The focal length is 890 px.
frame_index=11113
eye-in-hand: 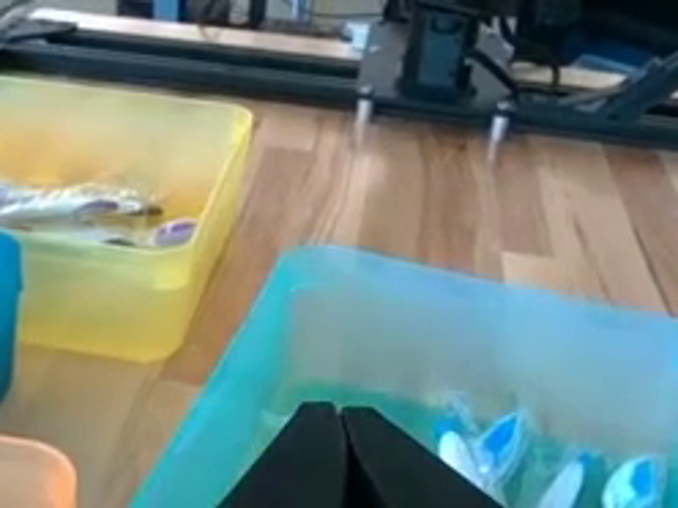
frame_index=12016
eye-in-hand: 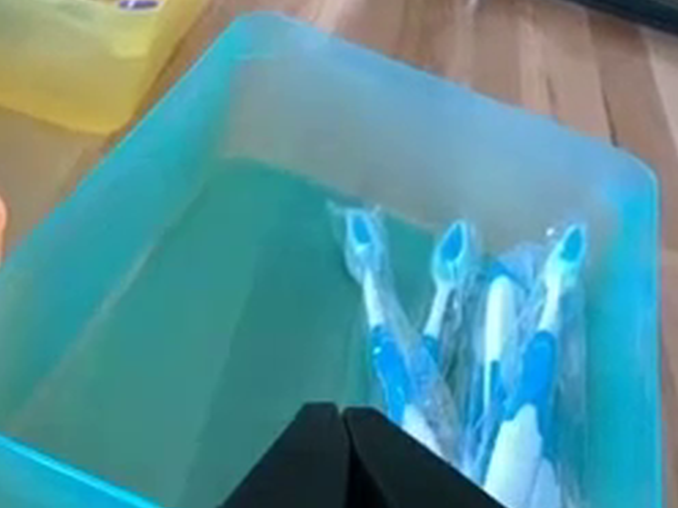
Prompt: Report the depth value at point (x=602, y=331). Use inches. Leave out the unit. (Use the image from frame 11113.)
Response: 15.9

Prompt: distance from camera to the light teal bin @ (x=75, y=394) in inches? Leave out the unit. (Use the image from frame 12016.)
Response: 11.6

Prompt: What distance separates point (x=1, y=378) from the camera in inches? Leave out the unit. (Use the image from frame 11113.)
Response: 15.4

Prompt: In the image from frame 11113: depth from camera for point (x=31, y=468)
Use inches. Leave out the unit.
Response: 10.9

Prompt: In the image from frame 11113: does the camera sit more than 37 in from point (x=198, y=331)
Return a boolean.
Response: False

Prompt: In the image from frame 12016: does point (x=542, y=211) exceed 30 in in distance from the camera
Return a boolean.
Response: False

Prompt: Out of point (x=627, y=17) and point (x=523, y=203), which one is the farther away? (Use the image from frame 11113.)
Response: point (x=627, y=17)

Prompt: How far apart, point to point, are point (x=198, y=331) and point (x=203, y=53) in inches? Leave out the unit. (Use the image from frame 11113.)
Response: 16.4

